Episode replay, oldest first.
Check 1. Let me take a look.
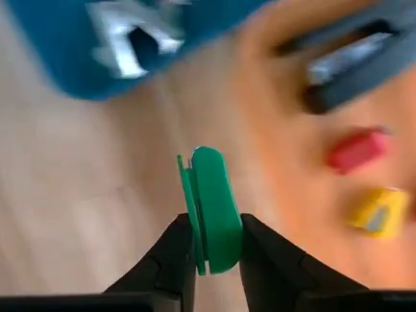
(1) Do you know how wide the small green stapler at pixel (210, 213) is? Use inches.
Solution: 0.6 inches
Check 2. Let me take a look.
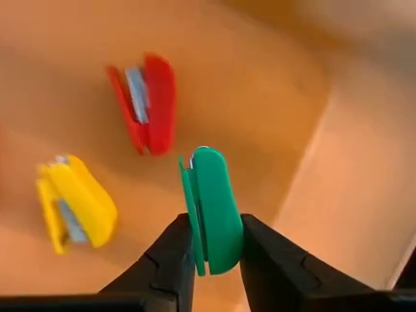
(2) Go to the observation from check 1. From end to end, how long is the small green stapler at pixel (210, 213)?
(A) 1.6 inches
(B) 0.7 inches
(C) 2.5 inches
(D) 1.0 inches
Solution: (A)
